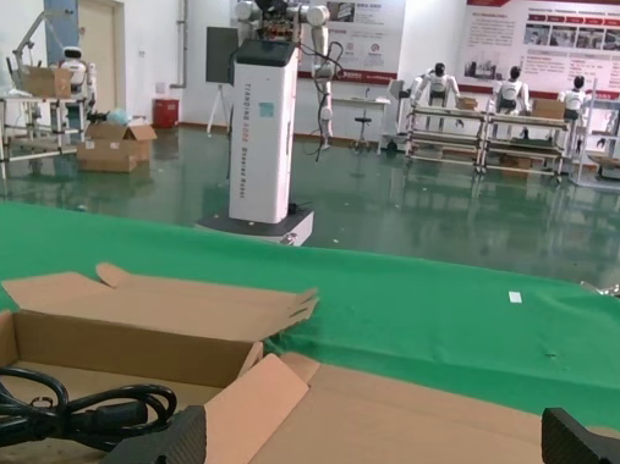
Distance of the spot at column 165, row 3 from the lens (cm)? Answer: 663.8
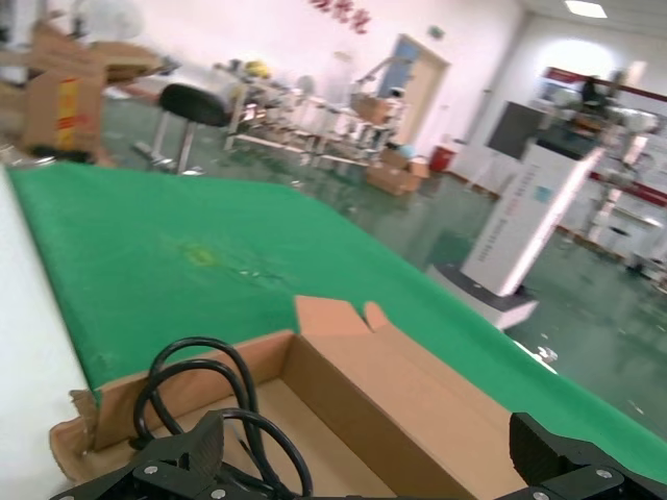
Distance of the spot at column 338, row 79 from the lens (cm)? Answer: 500.9
